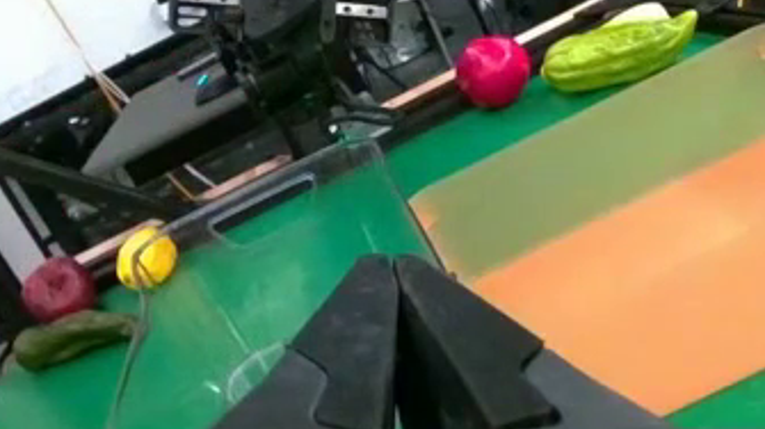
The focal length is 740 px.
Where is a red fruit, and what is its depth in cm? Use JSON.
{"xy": [492, 69], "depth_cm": 70.2}
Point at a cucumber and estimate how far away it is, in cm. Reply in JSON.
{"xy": [51, 343], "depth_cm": 63.1}
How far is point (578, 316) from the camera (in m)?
0.386
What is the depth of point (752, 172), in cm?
43.1
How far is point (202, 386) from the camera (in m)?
0.499
